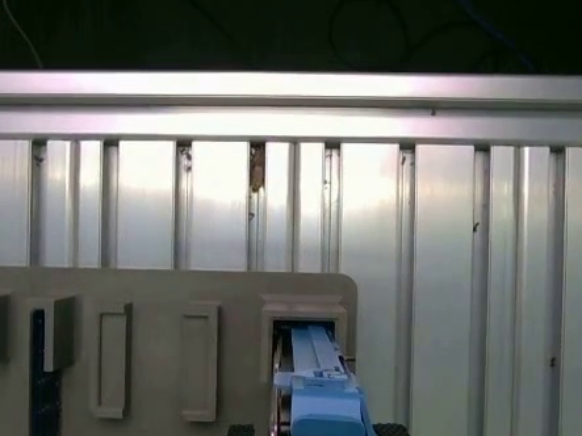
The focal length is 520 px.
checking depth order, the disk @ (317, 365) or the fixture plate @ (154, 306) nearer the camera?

Closer: the disk

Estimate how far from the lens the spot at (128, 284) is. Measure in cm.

Estimated at 27.0 centimeters.

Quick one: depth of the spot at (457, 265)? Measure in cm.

The camera is 27.8 centimeters from the spot at (457, 265).

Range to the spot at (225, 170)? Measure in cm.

It's roughly 28.2 centimeters from the lens.

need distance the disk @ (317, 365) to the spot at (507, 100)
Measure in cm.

roughly 19.2 centimeters

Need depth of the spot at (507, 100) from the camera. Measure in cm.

Around 28.0 centimeters.

